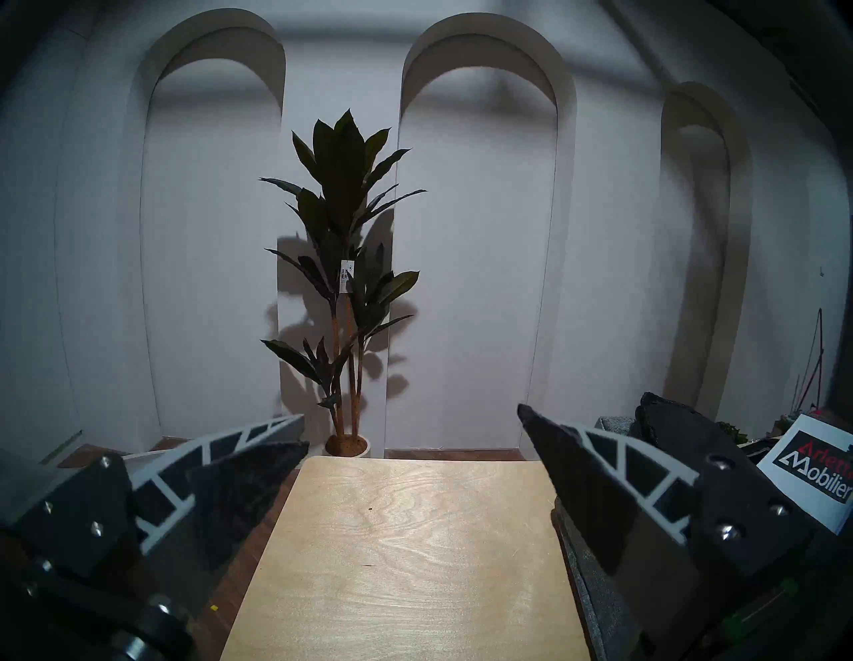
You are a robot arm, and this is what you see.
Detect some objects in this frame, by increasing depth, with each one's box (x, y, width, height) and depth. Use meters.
1. white printed sign: [339, 260, 16, 34], 1.230 m
2. green potted plant: [261, 110, 164, 346], 1.272 m

